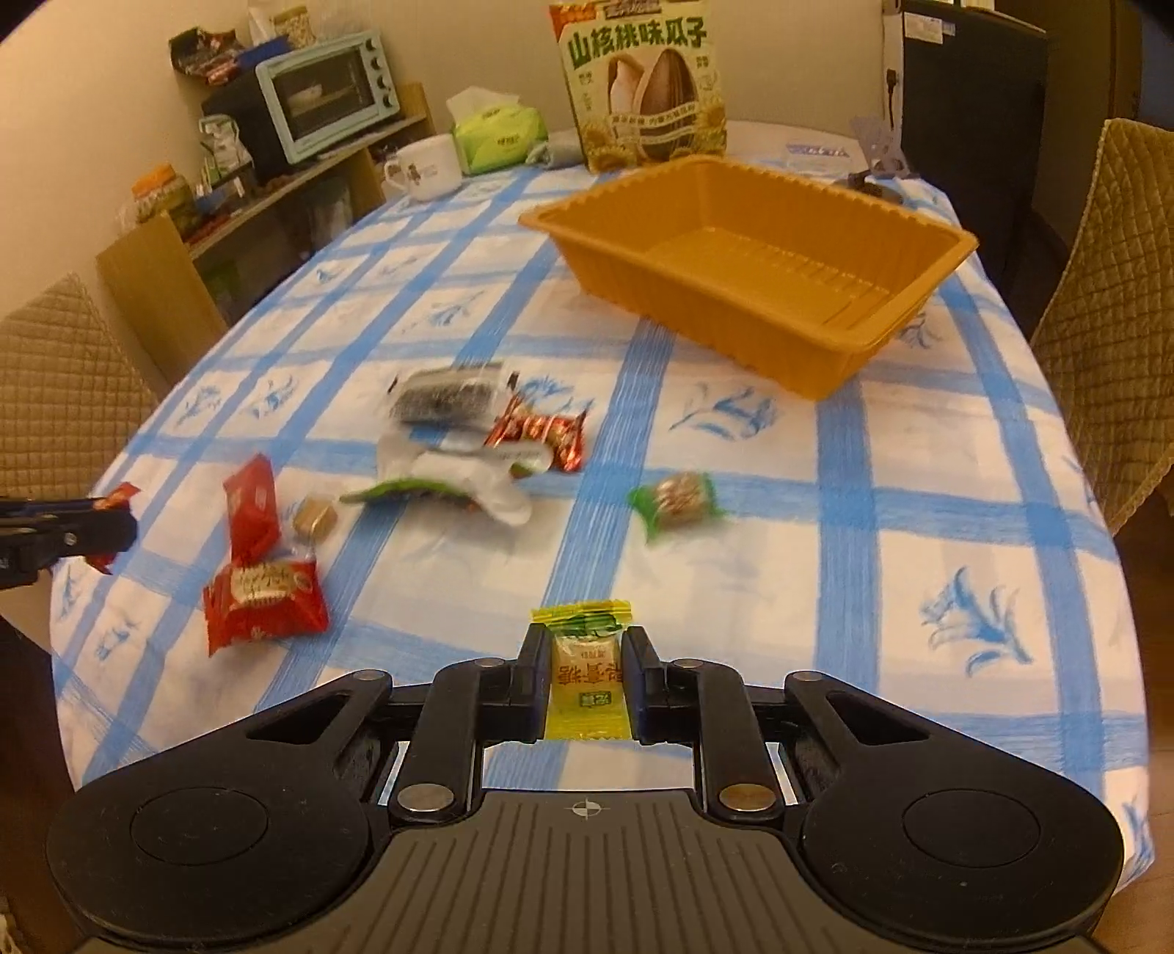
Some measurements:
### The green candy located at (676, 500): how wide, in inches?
1.0 inches, roughly.

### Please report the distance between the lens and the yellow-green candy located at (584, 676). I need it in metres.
About 0.126 metres from the camera.

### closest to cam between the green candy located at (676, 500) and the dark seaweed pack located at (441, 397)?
The green candy.

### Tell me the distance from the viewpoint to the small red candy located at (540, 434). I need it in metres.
I'd estimate 0.285 metres.

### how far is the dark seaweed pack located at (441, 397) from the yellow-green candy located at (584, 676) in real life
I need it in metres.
I'd say 0.230 metres.

